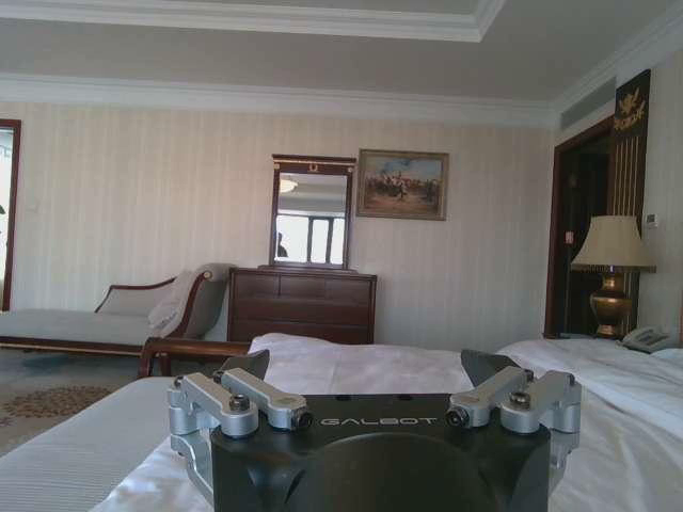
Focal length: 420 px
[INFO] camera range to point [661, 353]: 1.72 metres
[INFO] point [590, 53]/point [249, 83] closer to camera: point [590, 53]
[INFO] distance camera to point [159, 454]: 0.70 metres
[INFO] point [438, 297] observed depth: 3.64 metres
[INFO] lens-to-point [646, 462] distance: 0.78 metres
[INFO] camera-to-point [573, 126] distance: 3.36 metres
